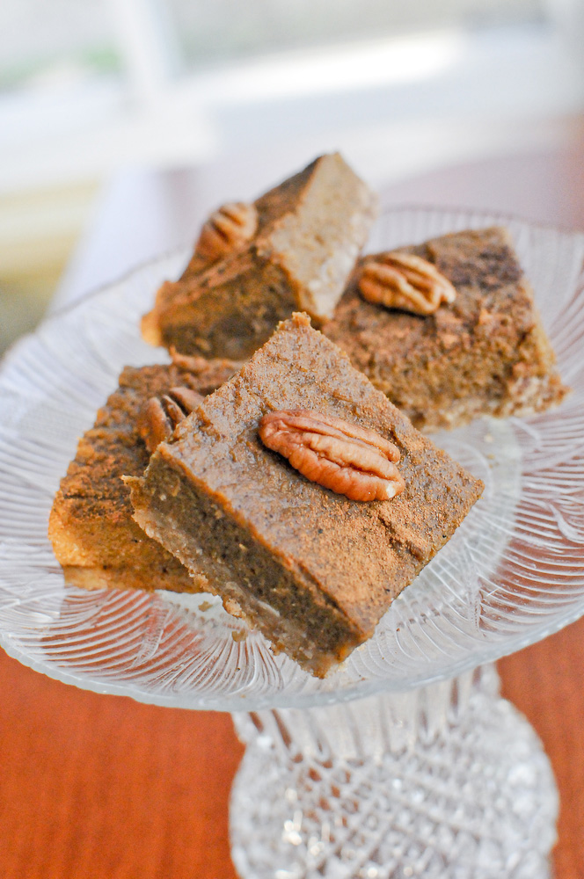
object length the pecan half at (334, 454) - 0.03m
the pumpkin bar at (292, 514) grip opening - 0.05m
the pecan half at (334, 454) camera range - 0.22m
